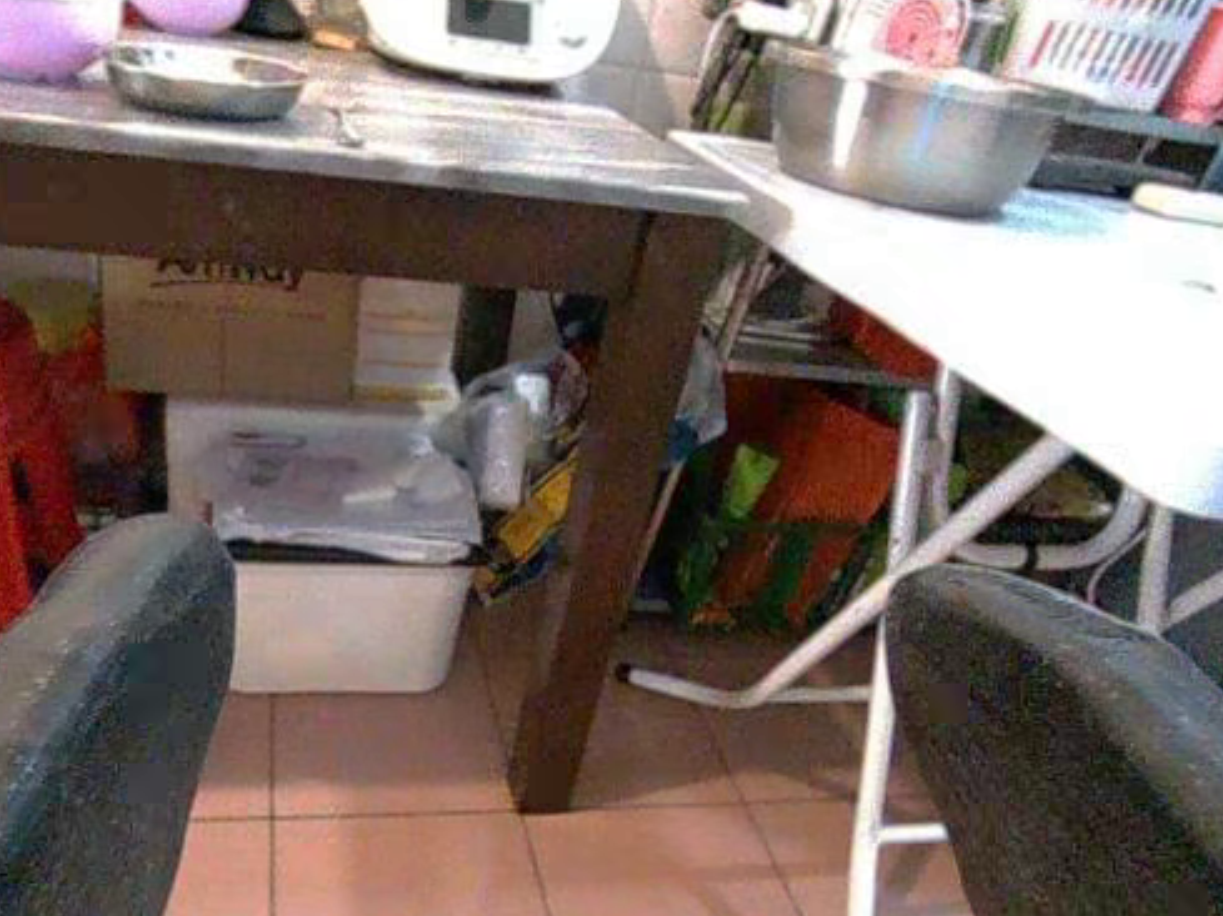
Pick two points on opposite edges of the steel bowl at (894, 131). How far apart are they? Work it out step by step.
Actual span: about 23.1 cm
Edge pixels: (774, 110), (1043, 157)
Span in the image = sqrt((1043 - 774)^2 + (157 - 110)^2) = 273 px
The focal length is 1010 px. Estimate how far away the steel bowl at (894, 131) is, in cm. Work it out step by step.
Depth = focal length * actual span / span in the image = 1010 * 23.1 / 273 = 85.5 cm
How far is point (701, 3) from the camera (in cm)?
139.0
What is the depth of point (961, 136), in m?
0.82
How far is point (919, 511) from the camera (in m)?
1.00
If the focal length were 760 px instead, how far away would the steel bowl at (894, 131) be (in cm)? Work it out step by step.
Depth = focal length * actual span / span in the image = 760 * 23.1 / 273 = 64.3 cm
